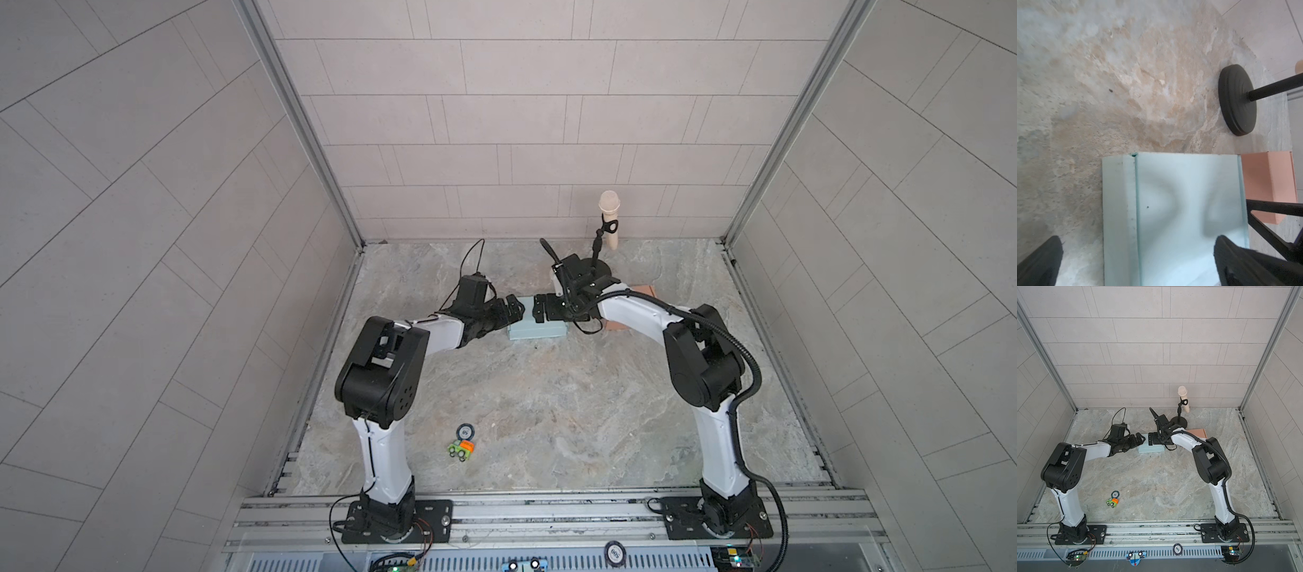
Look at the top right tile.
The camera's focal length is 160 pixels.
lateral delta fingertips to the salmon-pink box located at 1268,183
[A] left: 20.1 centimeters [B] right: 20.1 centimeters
[B]
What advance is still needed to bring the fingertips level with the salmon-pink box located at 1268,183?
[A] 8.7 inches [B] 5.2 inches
[B]
